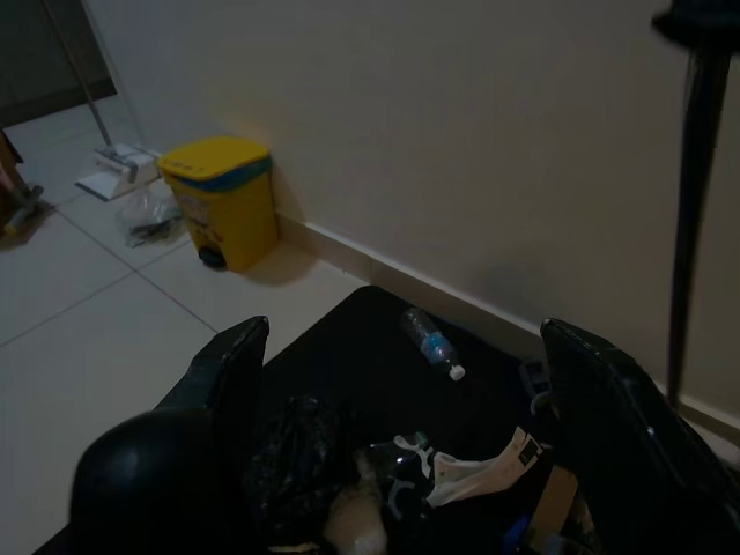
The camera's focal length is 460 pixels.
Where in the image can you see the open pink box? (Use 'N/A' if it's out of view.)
N/A

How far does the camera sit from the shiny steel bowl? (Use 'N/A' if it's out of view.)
N/A

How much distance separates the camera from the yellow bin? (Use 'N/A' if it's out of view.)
92.4 cm

